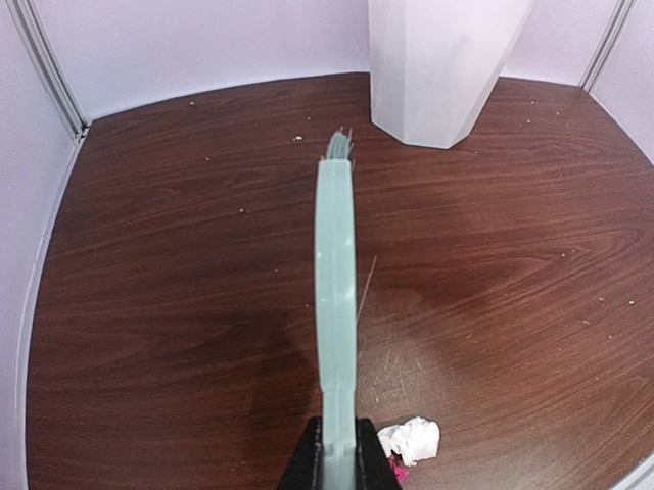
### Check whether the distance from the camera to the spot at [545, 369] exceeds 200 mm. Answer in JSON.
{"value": true}

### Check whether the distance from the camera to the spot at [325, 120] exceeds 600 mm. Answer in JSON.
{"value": false}

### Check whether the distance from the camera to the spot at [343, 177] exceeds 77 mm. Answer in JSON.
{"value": true}

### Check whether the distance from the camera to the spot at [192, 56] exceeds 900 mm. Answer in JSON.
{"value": false}

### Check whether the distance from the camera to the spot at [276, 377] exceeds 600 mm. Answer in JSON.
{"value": false}

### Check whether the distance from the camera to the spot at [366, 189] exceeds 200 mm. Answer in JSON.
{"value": true}

